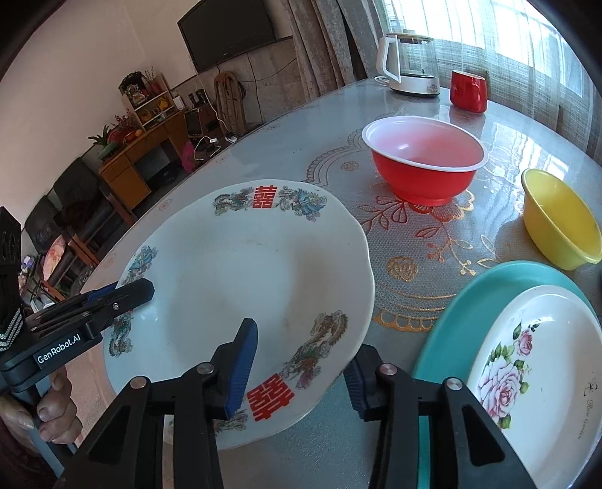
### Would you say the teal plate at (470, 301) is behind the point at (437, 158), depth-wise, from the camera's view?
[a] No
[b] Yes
[a] No

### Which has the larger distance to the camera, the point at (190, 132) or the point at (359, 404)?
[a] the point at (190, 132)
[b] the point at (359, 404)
[a] the point at (190, 132)

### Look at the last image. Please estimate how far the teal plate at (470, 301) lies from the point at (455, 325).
2.0 centimetres.

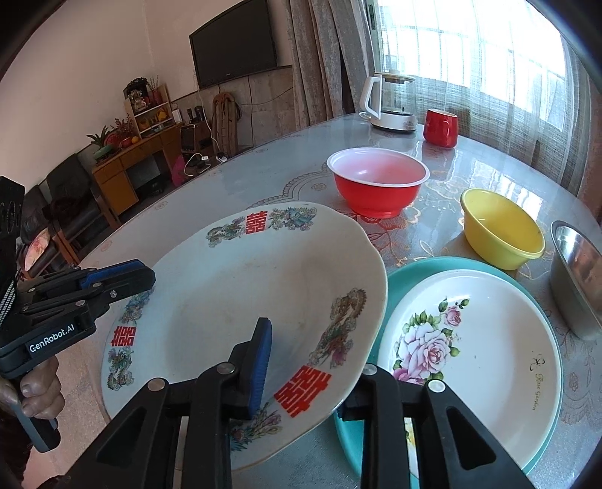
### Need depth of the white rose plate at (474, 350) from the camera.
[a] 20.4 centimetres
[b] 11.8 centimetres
[b] 11.8 centimetres

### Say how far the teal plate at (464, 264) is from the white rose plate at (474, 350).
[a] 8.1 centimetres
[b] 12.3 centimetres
[a] 8.1 centimetres

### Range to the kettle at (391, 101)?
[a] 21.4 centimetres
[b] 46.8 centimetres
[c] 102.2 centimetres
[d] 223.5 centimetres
[b] 46.8 centimetres

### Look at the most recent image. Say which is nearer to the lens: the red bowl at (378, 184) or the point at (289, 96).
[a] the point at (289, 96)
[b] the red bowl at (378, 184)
[b] the red bowl at (378, 184)

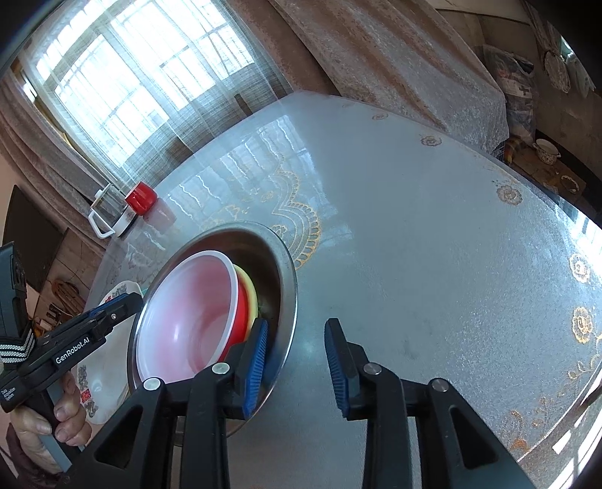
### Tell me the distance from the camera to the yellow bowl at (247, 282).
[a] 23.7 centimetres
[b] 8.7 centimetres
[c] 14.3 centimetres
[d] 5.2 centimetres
[c] 14.3 centimetres

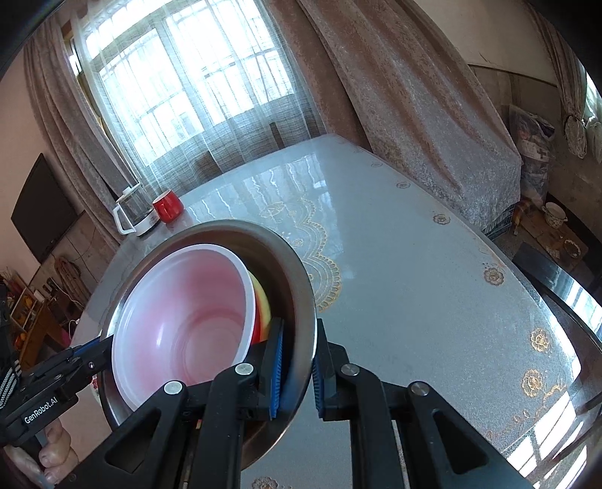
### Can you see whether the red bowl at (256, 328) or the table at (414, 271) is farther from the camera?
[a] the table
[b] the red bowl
[a] the table

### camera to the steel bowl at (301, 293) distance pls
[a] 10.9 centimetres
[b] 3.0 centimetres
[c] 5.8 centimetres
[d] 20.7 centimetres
[a] 10.9 centimetres

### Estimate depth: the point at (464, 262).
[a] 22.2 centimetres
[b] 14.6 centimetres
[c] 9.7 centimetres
[a] 22.2 centimetres

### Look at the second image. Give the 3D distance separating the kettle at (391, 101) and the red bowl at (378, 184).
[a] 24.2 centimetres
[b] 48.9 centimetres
[b] 48.9 centimetres

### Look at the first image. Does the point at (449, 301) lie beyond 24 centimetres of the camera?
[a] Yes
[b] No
[b] No

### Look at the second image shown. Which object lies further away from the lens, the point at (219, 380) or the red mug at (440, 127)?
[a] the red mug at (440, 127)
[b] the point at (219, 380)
[a] the red mug at (440, 127)

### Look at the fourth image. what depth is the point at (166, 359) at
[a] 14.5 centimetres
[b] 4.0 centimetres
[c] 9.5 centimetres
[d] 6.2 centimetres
[a] 14.5 centimetres

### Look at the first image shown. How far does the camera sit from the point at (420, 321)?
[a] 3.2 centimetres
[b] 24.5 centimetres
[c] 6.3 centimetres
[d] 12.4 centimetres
[d] 12.4 centimetres

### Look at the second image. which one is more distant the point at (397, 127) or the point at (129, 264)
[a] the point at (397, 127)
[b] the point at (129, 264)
[a] the point at (397, 127)

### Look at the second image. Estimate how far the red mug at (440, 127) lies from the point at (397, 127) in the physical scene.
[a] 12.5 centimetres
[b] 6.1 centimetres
[a] 12.5 centimetres

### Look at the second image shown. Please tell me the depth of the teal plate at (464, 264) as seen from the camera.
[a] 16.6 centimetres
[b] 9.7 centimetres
[a] 16.6 centimetres

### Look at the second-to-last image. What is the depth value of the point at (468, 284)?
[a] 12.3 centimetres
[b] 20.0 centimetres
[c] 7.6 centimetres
[a] 12.3 centimetres

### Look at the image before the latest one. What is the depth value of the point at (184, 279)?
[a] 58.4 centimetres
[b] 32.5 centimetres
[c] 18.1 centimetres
[c] 18.1 centimetres

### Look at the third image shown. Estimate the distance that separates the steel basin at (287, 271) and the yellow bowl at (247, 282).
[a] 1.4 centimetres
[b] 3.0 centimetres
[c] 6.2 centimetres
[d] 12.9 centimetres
[b] 3.0 centimetres

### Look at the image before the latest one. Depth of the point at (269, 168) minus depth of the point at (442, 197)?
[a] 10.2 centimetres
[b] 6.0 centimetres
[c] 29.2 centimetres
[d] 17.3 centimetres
[d] 17.3 centimetres

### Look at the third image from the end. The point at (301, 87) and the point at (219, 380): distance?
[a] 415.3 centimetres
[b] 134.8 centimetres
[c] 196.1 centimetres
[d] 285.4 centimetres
[b] 134.8 centimetres

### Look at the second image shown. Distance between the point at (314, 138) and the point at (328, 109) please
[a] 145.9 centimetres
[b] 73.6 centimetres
[b] 73.6 centimetres

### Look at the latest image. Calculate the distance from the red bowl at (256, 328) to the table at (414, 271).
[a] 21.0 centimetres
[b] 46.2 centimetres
[a] 21.0 centimetres

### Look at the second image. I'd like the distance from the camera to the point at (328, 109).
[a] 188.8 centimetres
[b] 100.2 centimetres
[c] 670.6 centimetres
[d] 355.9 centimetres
[b] 100.2 centimetres

